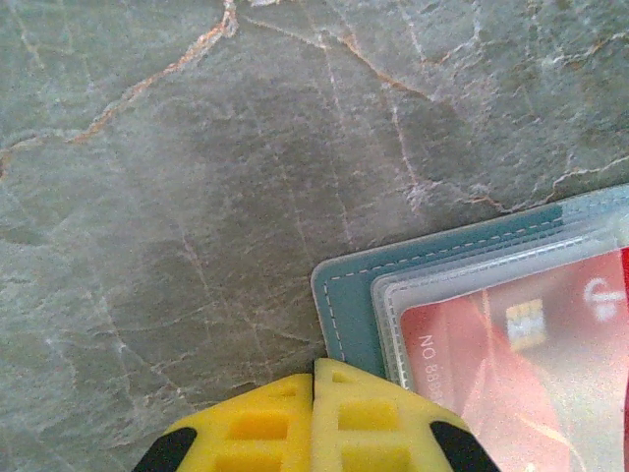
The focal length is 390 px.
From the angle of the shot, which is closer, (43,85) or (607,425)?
(43,85)

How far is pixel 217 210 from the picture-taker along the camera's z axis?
8.1cm

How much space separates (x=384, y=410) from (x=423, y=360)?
18mm

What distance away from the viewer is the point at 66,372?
0.281 ft

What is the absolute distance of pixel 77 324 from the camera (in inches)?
3.28

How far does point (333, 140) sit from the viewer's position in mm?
81

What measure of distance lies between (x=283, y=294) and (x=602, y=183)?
80 mm

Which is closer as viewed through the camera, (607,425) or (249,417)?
(249,417)

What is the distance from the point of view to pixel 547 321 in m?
0.084

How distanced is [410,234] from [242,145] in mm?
42

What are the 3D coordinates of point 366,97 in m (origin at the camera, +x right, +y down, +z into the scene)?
(0.012, -0.029, 0.079)

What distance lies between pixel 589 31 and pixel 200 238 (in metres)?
0.094

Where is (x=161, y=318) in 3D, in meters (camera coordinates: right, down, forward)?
(-0.033, 0.018, 0.085)

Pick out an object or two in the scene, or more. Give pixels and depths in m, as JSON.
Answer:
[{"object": "red credit card", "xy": [511, 344], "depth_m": 0.084}]

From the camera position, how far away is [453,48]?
0.079 meters

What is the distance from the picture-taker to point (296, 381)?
81 millimetres

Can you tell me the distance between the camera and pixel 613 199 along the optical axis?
90 millimetres
